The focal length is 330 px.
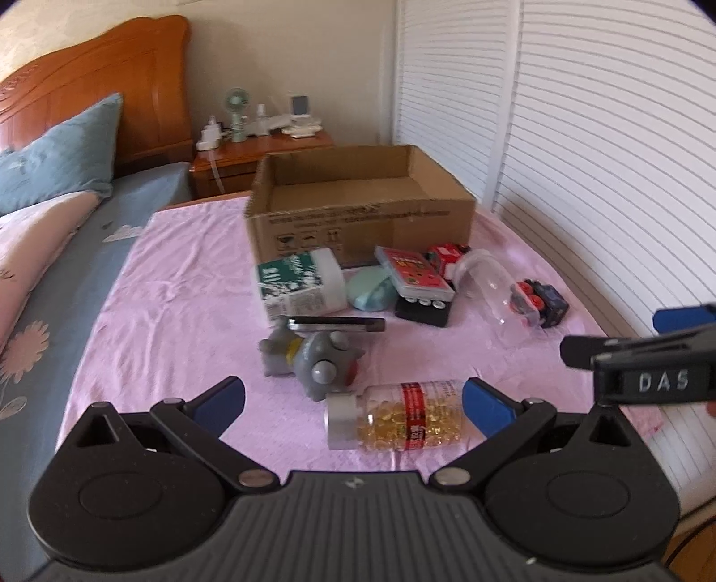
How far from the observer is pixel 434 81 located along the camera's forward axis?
0.91 meters

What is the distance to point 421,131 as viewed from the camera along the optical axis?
1087 mm

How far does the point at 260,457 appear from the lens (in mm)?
207

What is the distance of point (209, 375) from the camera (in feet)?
0.85

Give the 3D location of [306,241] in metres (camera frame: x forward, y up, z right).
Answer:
(0.336, 0.060, -0.049)

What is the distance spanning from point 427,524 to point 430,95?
1196mm

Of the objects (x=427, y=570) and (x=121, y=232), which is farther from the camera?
(x=121, y=232)

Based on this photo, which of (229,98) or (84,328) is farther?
(229,98)

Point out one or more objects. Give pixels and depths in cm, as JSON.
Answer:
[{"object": "red card case", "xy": [413, 272], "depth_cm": 31.7}, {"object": "green-white carton", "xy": [299, 286], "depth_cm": 28.5}, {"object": "capsule bottle", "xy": [393, 422], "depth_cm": 18.8}, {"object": "black bar", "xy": [336, 323], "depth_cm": 26.6}, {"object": "open cardboard box", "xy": [358, 224], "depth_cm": 33.4}, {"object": "mint oval case", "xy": [369, 291], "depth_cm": 30.9}]

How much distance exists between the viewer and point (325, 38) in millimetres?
1021

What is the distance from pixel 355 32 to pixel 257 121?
567mm

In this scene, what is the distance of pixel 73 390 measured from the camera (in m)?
0.23

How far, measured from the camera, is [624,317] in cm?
41.8

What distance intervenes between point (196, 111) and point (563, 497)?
4.693ft

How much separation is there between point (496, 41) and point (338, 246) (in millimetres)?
686

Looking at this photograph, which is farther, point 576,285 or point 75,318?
point 576,285

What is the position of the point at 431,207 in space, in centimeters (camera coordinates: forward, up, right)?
(33.6, 9.7, 8.1)

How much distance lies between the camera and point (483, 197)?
0.77 metres
